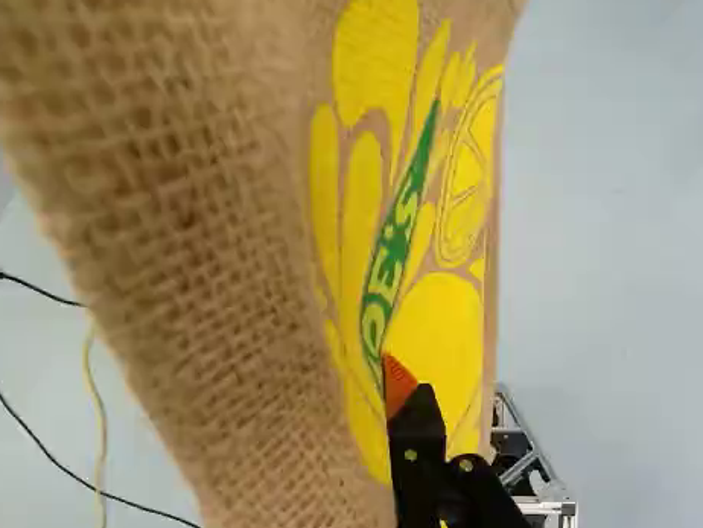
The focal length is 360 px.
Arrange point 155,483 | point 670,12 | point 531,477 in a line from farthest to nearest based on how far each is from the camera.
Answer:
point 155,483
point 670,12
point 531,477

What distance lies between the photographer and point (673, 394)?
93.8 centimetres

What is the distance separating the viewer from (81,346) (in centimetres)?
123.9

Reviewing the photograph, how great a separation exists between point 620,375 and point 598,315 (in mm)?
195

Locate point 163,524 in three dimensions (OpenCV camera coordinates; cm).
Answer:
(-68.3, 94.2, 125.5)

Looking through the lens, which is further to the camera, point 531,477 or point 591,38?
point 591,38

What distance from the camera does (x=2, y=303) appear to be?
1.27 m

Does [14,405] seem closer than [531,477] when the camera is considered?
No

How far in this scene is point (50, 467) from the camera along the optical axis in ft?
4.29

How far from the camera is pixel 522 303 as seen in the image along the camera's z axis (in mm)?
992

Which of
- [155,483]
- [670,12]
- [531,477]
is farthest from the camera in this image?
[155,483]

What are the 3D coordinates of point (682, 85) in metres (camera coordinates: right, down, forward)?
(0.824, -0.445, 0.883)

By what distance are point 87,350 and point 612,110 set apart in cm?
170.2

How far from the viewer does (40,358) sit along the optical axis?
1270 mm

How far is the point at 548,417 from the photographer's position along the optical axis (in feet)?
3.29

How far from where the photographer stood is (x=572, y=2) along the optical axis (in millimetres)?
913

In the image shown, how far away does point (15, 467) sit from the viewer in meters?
1.33

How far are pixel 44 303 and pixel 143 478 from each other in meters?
0.68

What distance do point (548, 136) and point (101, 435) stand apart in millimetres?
1694

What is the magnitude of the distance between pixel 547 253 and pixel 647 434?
0.64 meters

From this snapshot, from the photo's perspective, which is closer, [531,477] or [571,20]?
[531,477]

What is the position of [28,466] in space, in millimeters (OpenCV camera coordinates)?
(-1191, 745, 1323)

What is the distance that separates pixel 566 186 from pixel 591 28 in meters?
0.38
